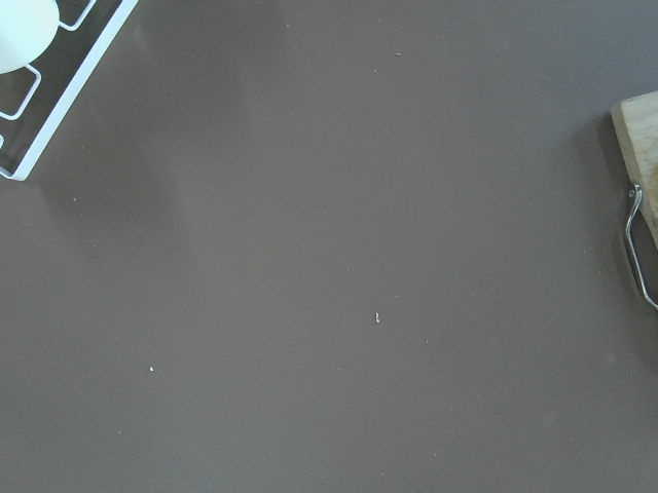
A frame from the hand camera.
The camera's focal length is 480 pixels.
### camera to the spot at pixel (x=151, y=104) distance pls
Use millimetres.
385 mm

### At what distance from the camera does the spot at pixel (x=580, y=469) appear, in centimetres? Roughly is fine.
36 cm

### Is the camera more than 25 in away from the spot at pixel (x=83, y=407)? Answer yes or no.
no

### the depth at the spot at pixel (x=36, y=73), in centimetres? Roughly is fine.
38 cm

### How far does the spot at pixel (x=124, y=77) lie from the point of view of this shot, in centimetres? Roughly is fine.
39 cm

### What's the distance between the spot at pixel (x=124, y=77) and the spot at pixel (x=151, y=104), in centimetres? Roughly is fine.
3 cm

